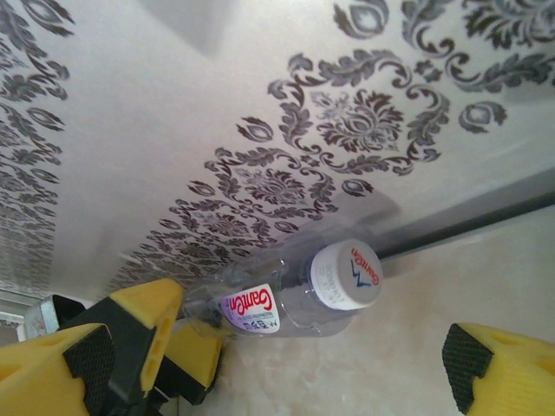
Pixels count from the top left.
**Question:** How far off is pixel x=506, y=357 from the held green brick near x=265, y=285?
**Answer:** held green brick not visible

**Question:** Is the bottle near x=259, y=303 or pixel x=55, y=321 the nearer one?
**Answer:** the bottle near x=259, y=303

